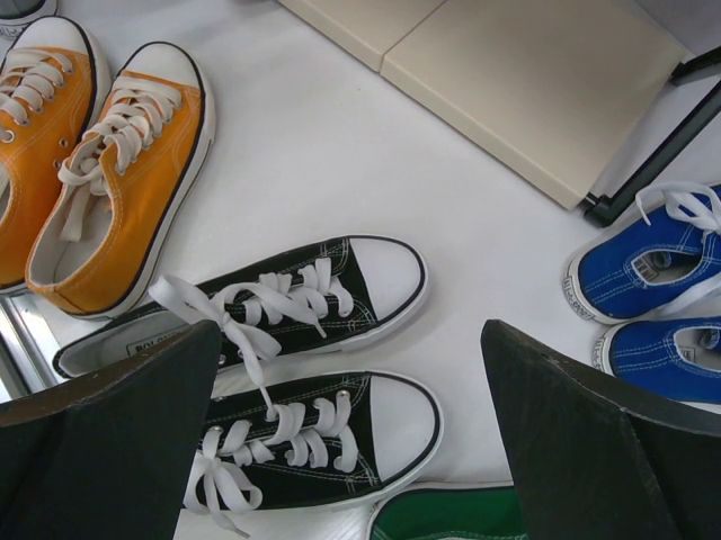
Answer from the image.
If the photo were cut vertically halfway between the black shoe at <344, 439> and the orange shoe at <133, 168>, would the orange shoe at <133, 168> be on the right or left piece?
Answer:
Left.
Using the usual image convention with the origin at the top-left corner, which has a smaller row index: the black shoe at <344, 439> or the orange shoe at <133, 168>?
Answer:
The orange shoe.
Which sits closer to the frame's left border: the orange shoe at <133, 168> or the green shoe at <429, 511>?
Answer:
The orange shoe.
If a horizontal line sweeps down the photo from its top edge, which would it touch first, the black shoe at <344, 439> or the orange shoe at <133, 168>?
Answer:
The orange shoe.
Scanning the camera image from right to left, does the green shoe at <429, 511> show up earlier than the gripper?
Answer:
Yes.
